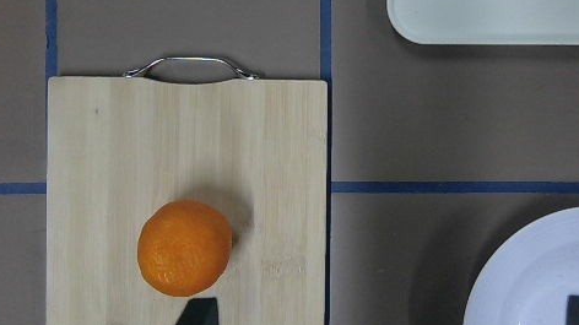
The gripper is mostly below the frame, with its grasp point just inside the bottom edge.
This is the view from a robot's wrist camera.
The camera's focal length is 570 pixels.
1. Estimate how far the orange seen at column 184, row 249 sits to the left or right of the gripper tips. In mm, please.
left: 132
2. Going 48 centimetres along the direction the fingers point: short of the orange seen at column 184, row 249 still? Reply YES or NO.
NO
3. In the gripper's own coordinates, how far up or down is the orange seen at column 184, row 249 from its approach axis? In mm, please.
down: 78
